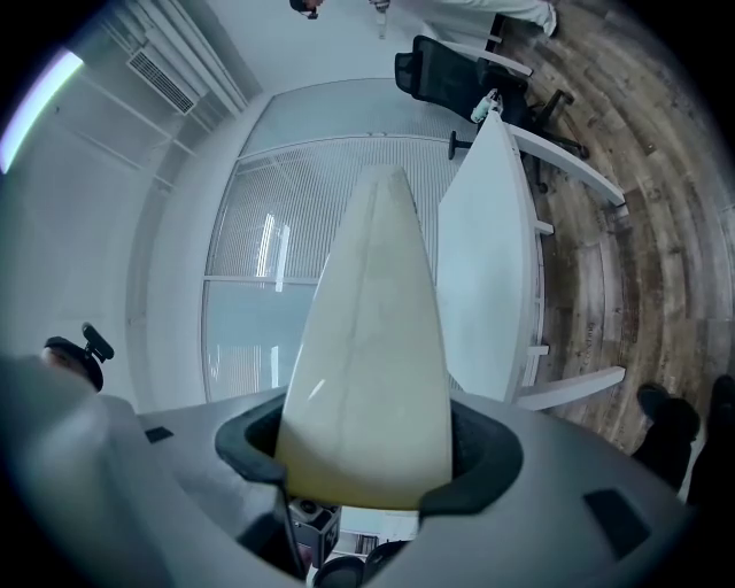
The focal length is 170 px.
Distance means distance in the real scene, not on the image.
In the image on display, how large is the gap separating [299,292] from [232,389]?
34.61 inches

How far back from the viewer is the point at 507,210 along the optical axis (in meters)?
0.294

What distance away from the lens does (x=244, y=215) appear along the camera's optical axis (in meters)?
1.016

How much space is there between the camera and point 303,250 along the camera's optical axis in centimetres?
95.4

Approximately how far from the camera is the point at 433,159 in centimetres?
89.0

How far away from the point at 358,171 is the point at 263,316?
1063mm

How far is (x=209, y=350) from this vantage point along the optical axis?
0.984 m

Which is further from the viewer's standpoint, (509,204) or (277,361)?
(277,361)

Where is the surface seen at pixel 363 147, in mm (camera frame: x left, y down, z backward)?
(24, -998, -940)

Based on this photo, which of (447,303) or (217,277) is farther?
(217,277)

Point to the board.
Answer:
(369, 343)

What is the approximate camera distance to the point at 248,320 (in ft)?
3.147

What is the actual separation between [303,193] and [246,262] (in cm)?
58.0

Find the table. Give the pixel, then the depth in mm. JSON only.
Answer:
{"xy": [488, 276], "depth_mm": 377}

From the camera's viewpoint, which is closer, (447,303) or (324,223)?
(447,303)

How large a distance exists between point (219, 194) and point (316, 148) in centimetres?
84.6

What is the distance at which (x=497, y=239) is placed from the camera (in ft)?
1.103

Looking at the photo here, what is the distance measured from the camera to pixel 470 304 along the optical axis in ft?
1.531

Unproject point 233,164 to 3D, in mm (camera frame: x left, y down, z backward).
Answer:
(1106, -1105, -1014)
